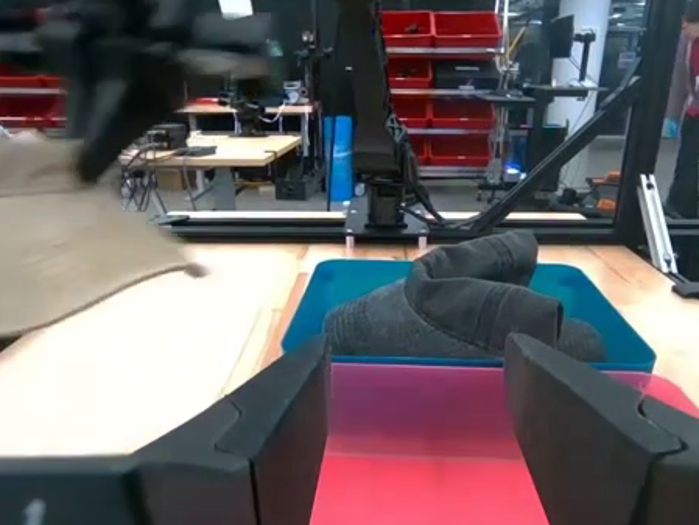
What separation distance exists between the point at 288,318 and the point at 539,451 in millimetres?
503

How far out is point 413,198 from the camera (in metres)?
0.87

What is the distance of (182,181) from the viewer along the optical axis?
9.489 feet

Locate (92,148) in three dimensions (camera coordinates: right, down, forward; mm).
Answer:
(-136, -60, 275)

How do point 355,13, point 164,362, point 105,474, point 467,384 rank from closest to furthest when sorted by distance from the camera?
point 105,474 < point 467,384 < point 164,362 < point 355,13

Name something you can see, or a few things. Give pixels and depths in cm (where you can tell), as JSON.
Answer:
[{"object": "hat", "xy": [13, 221]}, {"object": "blue bin", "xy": [338, 284], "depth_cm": 51.7}, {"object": "red bin", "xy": [435, 446], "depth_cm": 34.3}]

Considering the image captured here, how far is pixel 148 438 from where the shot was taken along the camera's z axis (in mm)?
386

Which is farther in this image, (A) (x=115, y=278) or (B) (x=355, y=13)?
(B) (x=355, y=13)

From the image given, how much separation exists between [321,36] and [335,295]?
13.387 ft

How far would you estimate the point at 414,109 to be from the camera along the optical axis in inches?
146.93

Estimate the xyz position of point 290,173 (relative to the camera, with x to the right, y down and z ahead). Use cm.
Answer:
(-35.4, -53.4, 308.4)

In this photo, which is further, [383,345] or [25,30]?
[383,345]

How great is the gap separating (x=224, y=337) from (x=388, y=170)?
323 millimetres

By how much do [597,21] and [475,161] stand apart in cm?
132.3

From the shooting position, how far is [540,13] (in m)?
3.73

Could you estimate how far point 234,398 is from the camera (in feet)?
0.24

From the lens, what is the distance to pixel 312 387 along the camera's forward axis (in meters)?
0.08

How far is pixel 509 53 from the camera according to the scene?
357.5 centimetres
